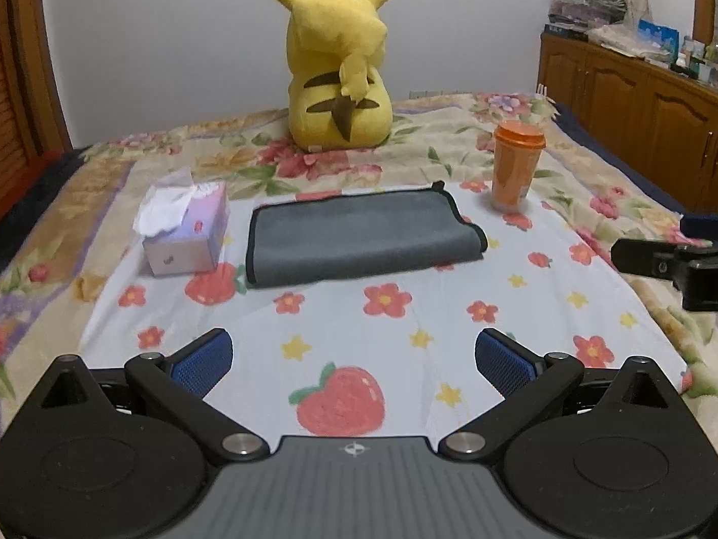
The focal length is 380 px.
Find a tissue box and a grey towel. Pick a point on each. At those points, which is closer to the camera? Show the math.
Tissue box: at (186, 231), depth ≈ 43.7 cm
Grey towel: at (361, 236), depth ≈ 49.9 cm
Compare the depths: 43.7 < 49.9
Closer: tissue box
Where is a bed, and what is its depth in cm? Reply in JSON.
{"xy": [582, 198], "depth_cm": 65.3}
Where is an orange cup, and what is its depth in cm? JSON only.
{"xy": [516, 172], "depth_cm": 53.3}
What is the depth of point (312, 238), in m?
0.50
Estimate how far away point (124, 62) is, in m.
1.41
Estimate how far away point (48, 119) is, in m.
1.30
